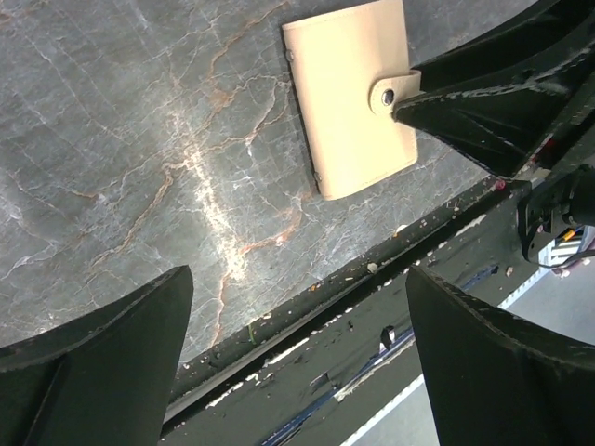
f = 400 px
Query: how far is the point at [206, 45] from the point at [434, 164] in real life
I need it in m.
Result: 0.197
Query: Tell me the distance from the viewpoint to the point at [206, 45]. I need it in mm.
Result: 204
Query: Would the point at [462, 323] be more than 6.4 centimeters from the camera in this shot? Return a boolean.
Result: True
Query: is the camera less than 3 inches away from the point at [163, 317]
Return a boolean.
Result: False
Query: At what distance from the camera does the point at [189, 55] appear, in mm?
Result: 200
